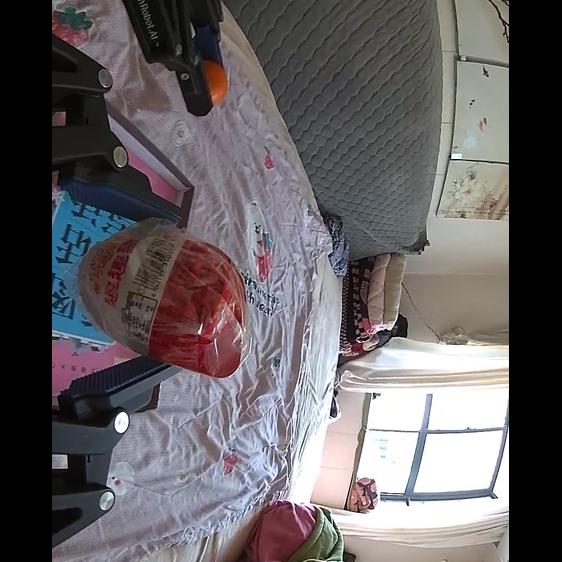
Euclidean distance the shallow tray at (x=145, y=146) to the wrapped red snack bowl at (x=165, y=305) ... 29 cm
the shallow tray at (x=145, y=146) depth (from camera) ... 29 cm
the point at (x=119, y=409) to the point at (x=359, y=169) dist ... 120 cm
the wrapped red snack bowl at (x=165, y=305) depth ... 9 cm
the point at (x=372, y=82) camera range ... 69 cm
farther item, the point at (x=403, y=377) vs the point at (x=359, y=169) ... the point at (x=403, y=377)
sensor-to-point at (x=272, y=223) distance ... 67 cm
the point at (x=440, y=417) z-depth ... 271 cm
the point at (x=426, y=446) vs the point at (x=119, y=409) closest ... the point at (x=119, y=409)
